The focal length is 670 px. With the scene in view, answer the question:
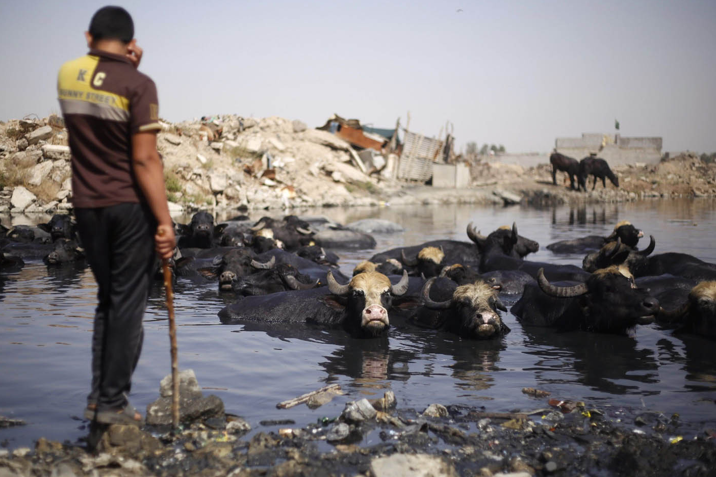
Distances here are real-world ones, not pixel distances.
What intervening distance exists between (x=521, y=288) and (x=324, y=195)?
85.7 ft

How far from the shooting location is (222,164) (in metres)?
36.3

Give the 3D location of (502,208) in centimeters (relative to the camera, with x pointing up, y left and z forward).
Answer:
(158, -749, 3475)

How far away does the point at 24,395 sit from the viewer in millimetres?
4680

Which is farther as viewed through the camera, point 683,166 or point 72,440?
point 683,166

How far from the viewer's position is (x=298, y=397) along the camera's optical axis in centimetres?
477

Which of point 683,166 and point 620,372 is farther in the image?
point 683,166

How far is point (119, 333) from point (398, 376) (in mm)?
2811

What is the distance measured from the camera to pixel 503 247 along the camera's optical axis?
12.1 metres

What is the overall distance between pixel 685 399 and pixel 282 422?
3051 mm

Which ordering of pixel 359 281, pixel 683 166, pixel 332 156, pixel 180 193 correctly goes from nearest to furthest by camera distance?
pixel 359 281 < pixel 180 193 < pixel 332 156 < pixel 683 166

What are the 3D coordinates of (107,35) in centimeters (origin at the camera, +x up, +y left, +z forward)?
(105, 130, 344)

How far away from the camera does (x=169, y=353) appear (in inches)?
237

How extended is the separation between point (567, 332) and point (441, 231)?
12407mm

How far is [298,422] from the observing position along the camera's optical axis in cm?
434

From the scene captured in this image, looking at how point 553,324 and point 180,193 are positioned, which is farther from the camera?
point 180,193

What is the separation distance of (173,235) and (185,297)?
6260 mm

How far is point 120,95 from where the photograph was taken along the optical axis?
3327mm

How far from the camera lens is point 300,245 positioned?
49.8ft

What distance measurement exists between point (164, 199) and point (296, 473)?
1.58 m

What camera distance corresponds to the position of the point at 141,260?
353 centimetres

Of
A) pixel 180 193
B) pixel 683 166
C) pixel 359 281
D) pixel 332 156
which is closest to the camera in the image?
pixel 359 281

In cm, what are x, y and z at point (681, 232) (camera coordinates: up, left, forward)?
(18, -930, 1926)
